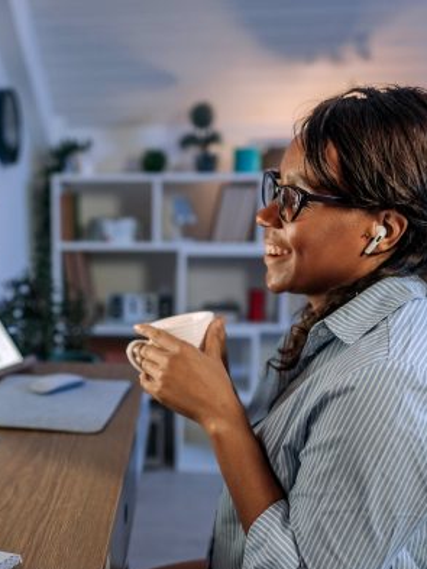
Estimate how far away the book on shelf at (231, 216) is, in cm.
322.1
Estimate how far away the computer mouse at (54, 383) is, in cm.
151.1
